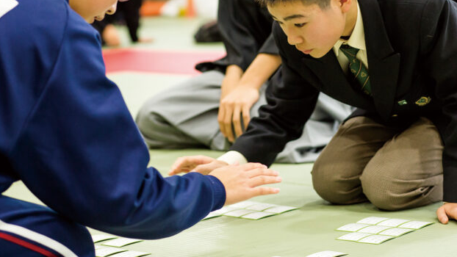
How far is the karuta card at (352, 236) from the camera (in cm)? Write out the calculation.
Edge pixels: (337, 238), (371, 234)
Actual size ~ 9.6 cm
Size in the image = sqrt((371 - 337)**2 + (238 - 234)**2) = 34 px
Focal length ~ 750 px
Depth = focal length * actual size / size in the image = 750 * 9.6 / 34 = 211.8 cm
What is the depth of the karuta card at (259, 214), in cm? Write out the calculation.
Edge pixels: (240, 217), (274, 213)
Actual size ~ 10.6 cm
Size in the image = sqrt((274 - 240)**2 + (217 - 213)**2) = 34 px
Depth = focal length * actual size / size in the image = 750 * 10.6 / 34 = 233.8 cm
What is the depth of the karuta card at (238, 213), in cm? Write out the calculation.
Edge pixels: (224, 215), (252, 210)
Actual size ~ 9.1 cm
Size in the image = sqrt((252 - 224)**2 + (215 - 210)**2) = 28 px
Depth = focal length * actual size / size in the image = 750 * 9.1 / 28 = 243.8 cm
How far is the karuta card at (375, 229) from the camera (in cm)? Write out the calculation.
Edge pixels: (362, 228), (389, 228)
Actual size ~ 7.8 cm
Size in the image = 389 - 362 = 27 px
Depth = focal length * actual size / size in the image = 750 * 7.8 / 27 = 216.7 cm
